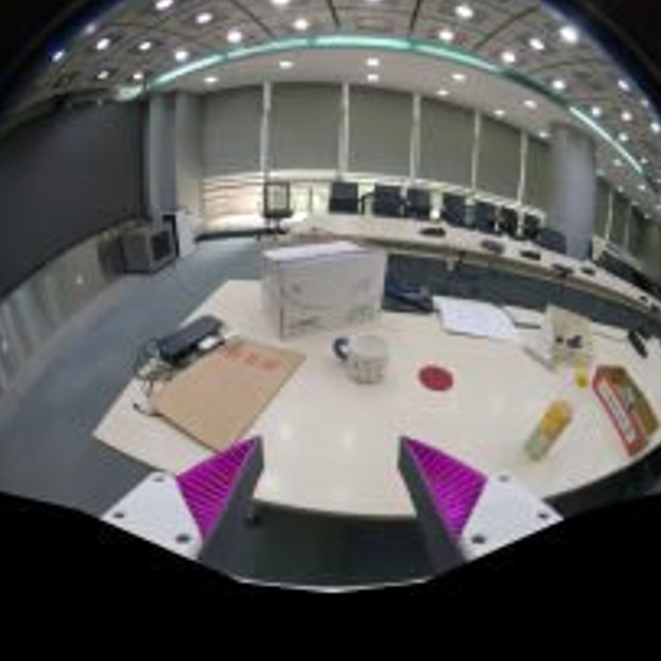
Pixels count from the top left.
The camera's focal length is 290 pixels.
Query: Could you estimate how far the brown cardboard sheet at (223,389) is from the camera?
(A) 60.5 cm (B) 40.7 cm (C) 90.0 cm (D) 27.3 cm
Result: A
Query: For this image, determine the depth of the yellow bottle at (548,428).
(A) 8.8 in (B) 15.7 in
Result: B
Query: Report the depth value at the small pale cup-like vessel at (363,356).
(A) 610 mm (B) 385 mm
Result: A
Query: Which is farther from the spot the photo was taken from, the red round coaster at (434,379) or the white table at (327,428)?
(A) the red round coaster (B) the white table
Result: A
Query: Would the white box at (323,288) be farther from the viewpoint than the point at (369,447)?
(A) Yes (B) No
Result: A
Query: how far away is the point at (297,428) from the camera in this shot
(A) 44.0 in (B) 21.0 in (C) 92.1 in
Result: B
